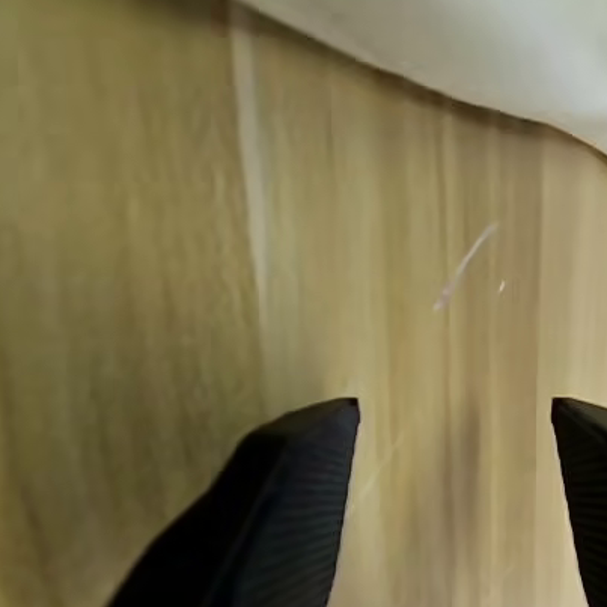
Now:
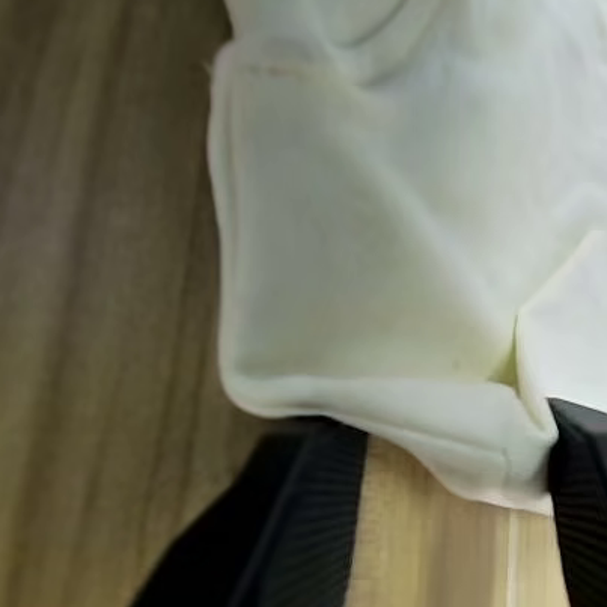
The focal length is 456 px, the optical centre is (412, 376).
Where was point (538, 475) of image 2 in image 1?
moved
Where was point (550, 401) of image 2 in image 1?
moved
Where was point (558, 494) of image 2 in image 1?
on the gripper
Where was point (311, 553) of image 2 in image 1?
on the gripper
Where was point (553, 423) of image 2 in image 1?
moved
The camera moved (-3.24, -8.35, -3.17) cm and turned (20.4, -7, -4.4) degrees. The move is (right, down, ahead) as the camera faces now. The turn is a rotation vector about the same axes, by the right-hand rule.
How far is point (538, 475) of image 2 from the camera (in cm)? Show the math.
Same point in image 1: it moved, so can't triangulate
Depth by eye ≈ 8.0 cm
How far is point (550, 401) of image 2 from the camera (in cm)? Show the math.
Same point in image 1: it moved, so can't triangulate
Depth by eye ≈ 8.4 cm
